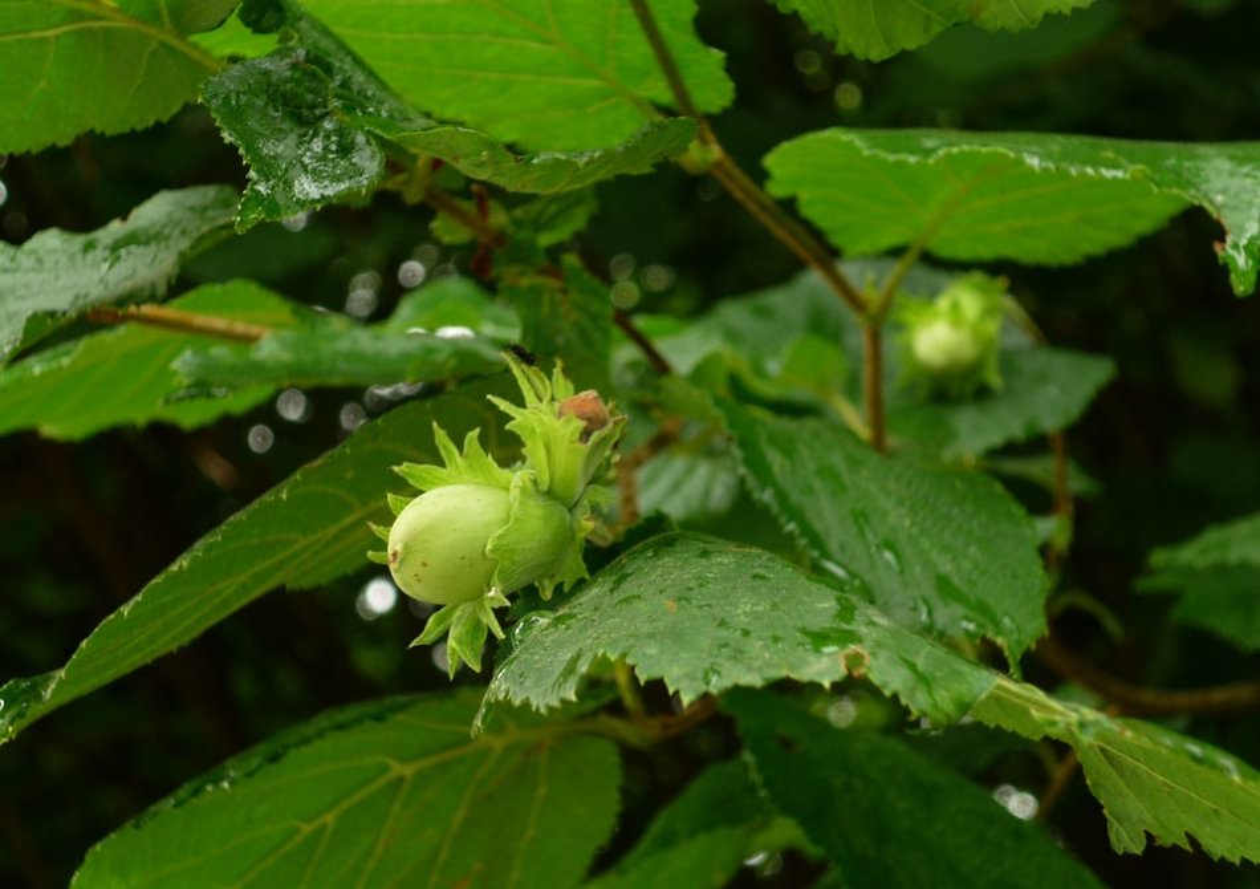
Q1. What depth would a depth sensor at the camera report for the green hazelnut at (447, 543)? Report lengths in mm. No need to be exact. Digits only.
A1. 249

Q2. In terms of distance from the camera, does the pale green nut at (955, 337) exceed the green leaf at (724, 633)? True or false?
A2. True

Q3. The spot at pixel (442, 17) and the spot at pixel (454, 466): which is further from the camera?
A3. spot at pixel (442, 17)

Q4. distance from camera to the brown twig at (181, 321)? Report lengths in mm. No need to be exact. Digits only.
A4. 339

